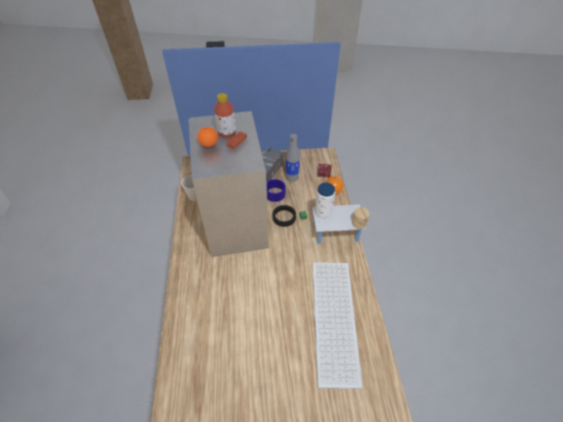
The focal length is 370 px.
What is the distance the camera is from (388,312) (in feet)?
6.715

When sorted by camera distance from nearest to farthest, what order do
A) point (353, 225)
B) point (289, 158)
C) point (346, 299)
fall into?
point (346, 299)
point (353, 225)
point (289, 158)

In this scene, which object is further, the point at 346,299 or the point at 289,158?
the point at 289,158

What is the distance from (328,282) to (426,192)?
1.628m

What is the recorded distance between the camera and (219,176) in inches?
43.69

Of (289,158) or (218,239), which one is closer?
(218,239)

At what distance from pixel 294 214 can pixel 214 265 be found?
0.376 meters

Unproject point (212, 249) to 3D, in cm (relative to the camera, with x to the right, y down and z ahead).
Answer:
(-25.3, 14.3, 137.4)

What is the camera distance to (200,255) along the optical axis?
4.632 feet

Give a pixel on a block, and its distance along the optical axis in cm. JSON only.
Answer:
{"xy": [237, 140], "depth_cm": 119.1}

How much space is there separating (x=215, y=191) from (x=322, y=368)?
63.1cm

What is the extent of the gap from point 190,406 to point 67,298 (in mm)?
1394

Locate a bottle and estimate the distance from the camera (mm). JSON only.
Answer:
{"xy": [224, 116], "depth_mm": 1162}

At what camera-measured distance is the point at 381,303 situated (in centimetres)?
208.4

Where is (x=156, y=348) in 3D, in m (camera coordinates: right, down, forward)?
(-0.642, 0.706, 1.917)

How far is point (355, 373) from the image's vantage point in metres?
1.117

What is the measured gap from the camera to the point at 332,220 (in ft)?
4.616

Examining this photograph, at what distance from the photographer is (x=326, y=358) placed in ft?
3.758

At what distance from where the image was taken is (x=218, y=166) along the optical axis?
3.722ft
